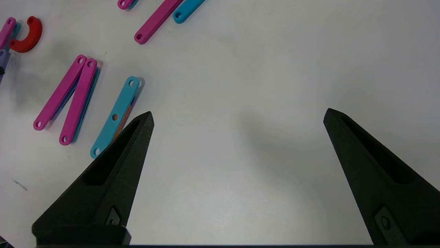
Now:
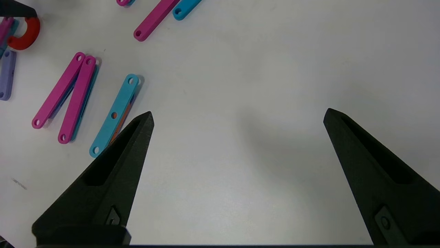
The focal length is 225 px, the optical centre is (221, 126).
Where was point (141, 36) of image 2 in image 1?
[142, 39]
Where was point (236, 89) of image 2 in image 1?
[235, 91]
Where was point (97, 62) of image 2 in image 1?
[98, 65]
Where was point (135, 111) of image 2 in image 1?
[136, 112]
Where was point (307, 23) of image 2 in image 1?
[305, 26]
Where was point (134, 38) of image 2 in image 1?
[135, 41]
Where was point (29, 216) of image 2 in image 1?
[28, 217]
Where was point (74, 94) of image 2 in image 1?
[75, 96]
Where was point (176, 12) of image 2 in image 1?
[176, 16]
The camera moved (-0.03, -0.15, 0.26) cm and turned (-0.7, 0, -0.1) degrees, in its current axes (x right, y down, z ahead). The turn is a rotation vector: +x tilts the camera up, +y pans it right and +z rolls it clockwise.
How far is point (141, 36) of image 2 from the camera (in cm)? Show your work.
Match in image 1: (142, 39)
Lens distortion: small
Corrected for the turn = (142, 39) rotated by (0.7, 0, 0.1) degrees = (142, 36)
Parallax in x = 142 − 141 = 1 px, too small to triangulate
Depth by eye ≈ 30.6 cm
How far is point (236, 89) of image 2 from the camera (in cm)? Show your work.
Match in image 1: (235, 91)
Lens distortion: small
Corrected for the turn = (235, 91) rotated by (0.7, 0, 0.1) degrees = (235, 88)
Parallax in x = 235 − 236 = -1 px, too small to triangulate
Depth by eye ≈ 26.5 cm
